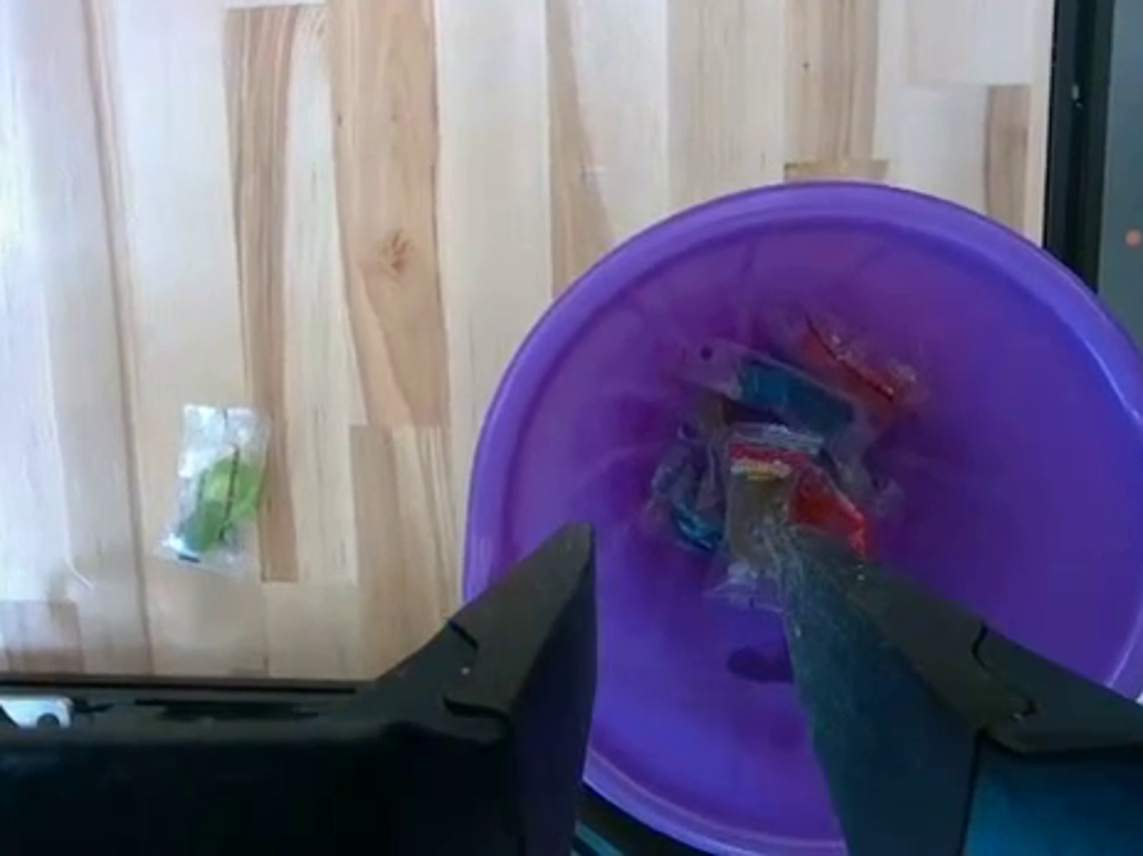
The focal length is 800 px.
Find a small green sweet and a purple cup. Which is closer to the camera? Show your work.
Small green sweet: at (213, 482), depth ≈ 33.5 cm
Purple cup: at (1008, 462), depth ≈ 22.9 cm
Comparison: 22.9 < 33.5
Closer: purple cup
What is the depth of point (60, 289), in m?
0.333
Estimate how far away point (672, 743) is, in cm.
22.1
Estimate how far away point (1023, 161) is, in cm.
29.5
